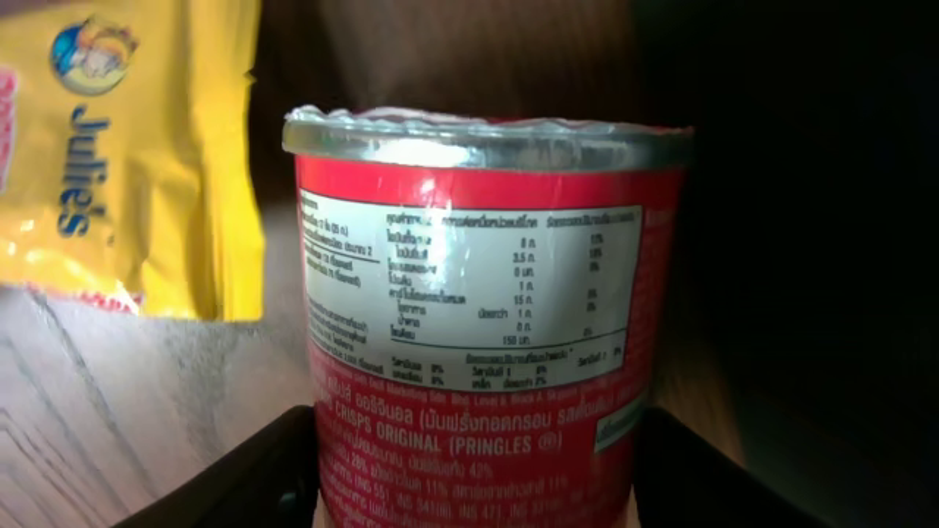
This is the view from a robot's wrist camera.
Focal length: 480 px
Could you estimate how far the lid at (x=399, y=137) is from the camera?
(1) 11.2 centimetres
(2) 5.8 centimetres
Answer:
2
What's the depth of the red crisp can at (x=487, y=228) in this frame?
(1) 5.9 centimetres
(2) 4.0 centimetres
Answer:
1
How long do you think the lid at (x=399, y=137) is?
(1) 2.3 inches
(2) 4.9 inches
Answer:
1
